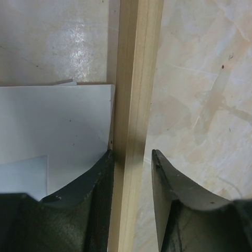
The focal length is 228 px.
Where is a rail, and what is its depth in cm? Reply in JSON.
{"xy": [135, 78], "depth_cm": 12.2}
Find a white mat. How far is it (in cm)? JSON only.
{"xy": [6, 120], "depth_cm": 10.2}
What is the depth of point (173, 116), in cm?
17.3
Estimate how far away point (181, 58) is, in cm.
15.2
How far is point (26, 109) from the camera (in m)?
0.105
